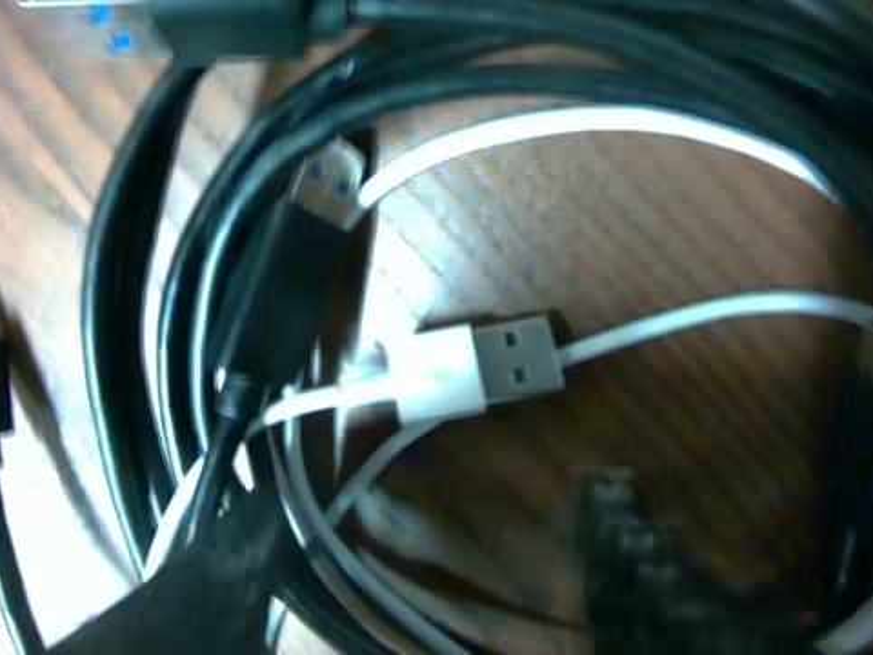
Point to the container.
Not visible.
